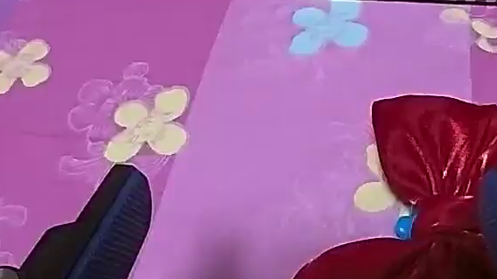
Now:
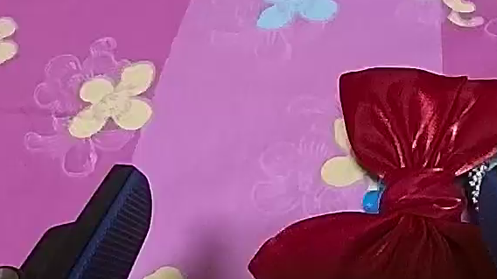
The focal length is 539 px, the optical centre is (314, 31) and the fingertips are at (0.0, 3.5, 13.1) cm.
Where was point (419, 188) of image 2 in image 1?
[450, 215]
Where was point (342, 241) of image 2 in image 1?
[375, 267]
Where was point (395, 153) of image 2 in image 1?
[427, 181]
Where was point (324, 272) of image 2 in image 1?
out of view
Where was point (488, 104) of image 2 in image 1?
out of view
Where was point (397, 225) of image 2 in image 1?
[429, 251]
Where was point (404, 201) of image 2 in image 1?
[436, 228]
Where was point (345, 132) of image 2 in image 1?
[377, 158]
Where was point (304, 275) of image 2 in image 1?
out of view
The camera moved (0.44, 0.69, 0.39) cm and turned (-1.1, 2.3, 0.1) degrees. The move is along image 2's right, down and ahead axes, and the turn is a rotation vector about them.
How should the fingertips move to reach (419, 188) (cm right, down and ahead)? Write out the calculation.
Match in image 1: (450, 215)
Lens distortion: too large to triangulate
Estimated depth ≈ 15.7 cm
Right of the camera ≈ 3.2 cm
Down from the camera ≈ 4.8 cm
From the fingertips = (right, down, depth) − fingertips = (3.2, 4.8, 15.7) − (0.0, 3.5, 13.1) = (3.2, 1.3, 2.6) cm
Would closing now pinch that exact spot? no
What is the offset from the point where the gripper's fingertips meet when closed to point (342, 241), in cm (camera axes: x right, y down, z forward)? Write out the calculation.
Match in image 1: (375, 267)
Lens distortion: too large to triangulate
Estimated depth ≈ 14.7 cm
Right of the camera ≈ 0.8 cm
Down from the camera ≈ 6.1 cm
From the fingertips = (right, down, depth) − fingertips = (0.8, 6.1, 14.7) − (0.0, 3.5, 13.1) = (0.8, 2.6, 1.6) cm
Would closing now pinch that exact spot? no
